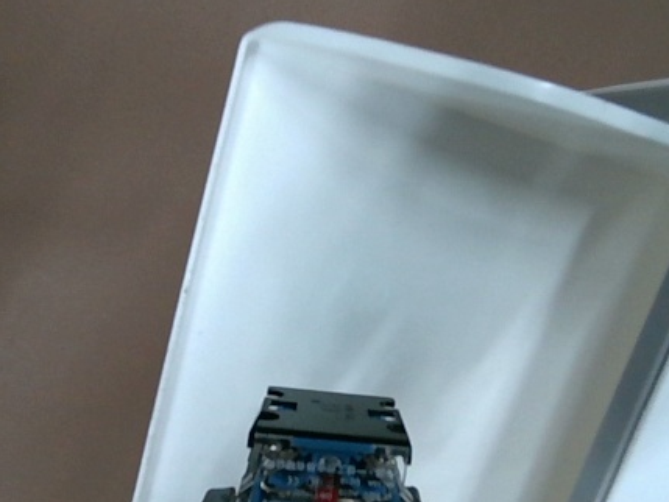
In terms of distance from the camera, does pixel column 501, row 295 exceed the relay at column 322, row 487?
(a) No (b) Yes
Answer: b
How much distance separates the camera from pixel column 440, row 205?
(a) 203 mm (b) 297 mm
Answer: a
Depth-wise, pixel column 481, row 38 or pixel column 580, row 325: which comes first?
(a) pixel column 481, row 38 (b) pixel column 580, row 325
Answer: b
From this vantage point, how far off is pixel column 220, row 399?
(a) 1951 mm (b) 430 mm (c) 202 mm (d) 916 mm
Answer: c
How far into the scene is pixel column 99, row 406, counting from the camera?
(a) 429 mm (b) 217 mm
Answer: a
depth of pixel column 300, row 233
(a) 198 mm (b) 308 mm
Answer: a
